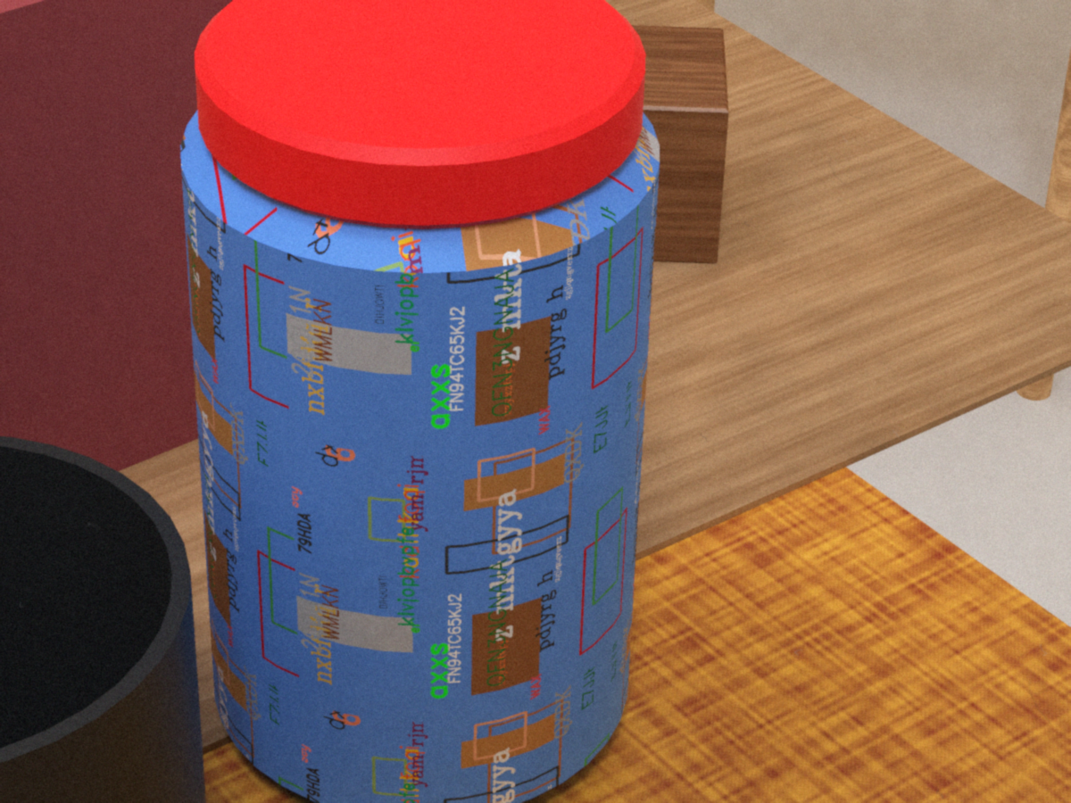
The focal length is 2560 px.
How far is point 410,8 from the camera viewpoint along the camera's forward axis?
1.469 feet

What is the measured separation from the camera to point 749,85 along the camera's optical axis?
0.742 metres

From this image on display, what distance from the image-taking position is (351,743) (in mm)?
476

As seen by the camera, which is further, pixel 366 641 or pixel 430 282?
pixel 366 641

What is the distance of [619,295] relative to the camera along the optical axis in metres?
0.439

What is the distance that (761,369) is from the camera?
0.622 meters

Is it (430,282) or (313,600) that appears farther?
(313,600)

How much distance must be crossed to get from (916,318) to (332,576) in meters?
0.236

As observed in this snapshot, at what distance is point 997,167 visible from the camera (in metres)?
2.350

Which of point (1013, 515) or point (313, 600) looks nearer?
point (313, 600)

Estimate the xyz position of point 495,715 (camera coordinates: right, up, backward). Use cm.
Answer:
(-0.7, -5.8, -47.3)

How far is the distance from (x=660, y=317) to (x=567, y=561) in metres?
0.187

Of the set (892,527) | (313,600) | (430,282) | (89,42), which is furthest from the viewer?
(892,527)

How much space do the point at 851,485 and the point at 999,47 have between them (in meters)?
2.031

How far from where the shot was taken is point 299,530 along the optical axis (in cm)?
45.1

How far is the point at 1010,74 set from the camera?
8.204ft

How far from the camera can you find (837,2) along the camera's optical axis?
2621mm

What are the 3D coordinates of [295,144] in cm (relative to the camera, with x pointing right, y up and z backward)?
(-3.8, 4.1, -41.1)

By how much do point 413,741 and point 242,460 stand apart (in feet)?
0.208

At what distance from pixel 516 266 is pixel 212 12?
14.8cm

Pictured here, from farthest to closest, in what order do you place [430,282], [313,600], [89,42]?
[89,42] > [313,600] > [430,282]

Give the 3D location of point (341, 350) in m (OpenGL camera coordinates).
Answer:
(-0.032, 0.009, -0.425)
